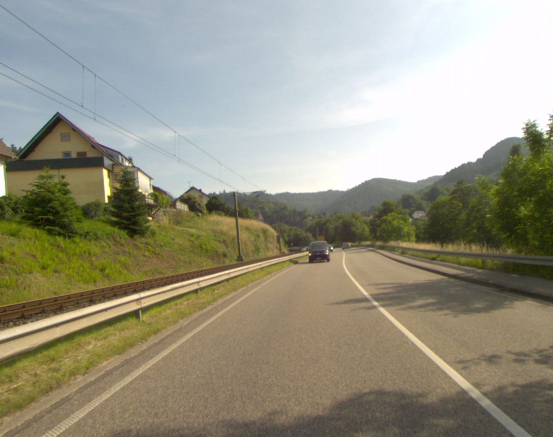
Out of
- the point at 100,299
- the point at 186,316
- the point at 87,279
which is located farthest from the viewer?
the point at 87,279

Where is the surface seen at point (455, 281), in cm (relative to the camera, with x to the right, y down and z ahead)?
(754, 267, 1704)

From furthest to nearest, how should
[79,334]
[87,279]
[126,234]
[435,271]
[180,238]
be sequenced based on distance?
[180,238] > [126,234] > [87,279] > [435,271] > [79,334]

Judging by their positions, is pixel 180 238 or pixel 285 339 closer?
pixel 285 339

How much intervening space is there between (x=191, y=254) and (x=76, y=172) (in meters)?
23.8

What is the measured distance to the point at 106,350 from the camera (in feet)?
21.7

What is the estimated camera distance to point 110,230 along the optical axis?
32445 millimetres

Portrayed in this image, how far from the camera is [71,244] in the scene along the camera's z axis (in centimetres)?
2595

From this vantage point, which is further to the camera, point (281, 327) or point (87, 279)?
point (87, 279)

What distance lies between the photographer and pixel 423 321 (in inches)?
342

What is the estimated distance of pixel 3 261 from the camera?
63.9 feet

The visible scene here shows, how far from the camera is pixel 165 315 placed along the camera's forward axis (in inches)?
372

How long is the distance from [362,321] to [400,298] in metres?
4.00

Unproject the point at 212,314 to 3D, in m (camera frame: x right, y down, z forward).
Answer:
(-1.59, 2.47, 10.70)

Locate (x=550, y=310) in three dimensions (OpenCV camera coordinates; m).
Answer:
(6.47, 2.17, 9.40)

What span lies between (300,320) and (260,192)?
37208 mm

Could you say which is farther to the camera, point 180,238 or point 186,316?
point 180,238

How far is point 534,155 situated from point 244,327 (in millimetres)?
12795

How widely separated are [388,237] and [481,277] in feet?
158

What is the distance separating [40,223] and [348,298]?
813 inches

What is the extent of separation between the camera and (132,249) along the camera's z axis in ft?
102

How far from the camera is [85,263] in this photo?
2361 centimetres

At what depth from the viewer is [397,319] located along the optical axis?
8990 millimetres
